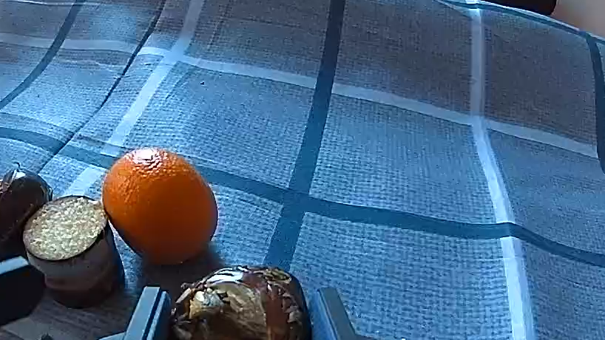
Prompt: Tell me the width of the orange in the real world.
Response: 1.5 inches.

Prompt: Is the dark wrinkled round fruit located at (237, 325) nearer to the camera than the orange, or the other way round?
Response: The dark wrinkled round fruit.

